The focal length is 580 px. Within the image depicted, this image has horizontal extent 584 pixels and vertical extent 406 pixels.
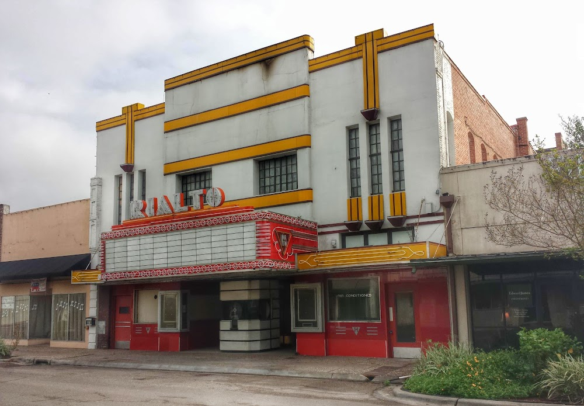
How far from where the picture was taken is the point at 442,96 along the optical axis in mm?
20812

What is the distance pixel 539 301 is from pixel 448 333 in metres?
3.00

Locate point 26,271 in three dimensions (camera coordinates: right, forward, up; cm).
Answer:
(-1376, 2988, -354)

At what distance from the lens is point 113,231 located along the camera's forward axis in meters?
24.5

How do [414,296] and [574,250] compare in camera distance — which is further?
[414,296]

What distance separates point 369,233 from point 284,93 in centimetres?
685

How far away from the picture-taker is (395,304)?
20.0 metres

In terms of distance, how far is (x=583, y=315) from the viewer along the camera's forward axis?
1681 cm

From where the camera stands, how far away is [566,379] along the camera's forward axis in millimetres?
11578

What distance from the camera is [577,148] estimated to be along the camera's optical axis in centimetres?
1373

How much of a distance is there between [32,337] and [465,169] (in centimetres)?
2433

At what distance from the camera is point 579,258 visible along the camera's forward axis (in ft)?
51.1

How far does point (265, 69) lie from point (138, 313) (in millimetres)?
12527

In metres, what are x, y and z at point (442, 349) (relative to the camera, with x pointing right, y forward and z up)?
(3.96, 15.12, -3.83)

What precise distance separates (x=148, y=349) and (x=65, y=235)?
826cm

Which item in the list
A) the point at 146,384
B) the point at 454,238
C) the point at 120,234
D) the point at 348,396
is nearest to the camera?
the point at 348,396

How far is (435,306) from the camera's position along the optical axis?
19.1m

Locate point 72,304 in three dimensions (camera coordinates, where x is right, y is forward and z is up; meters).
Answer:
(-11.05, 29.05, -5.12)

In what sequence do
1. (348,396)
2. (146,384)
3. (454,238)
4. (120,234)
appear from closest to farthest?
(348,396)
(146,384)
(454,238)
(120,234)

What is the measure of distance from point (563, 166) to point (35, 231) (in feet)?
89.5

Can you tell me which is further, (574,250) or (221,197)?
(221,197)

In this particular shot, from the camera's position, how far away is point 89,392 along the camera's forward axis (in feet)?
47.4
